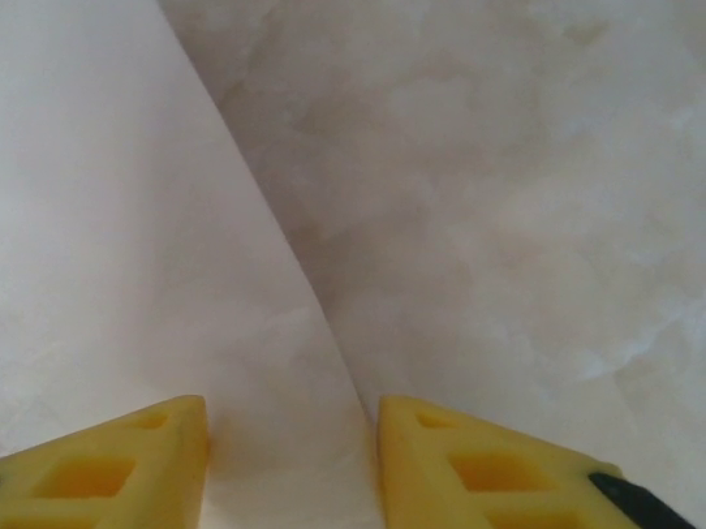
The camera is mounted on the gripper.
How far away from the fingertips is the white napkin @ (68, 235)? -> The straight-line distance between the gripper tips and the white napkin @ (68, 235) is 7.8 cm.
